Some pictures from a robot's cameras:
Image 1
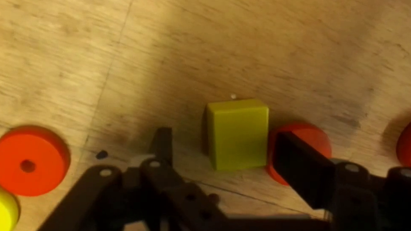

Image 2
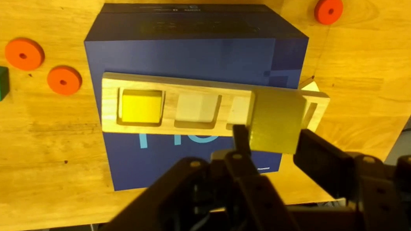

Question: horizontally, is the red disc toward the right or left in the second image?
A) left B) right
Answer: B

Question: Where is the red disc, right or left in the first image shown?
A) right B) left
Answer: B

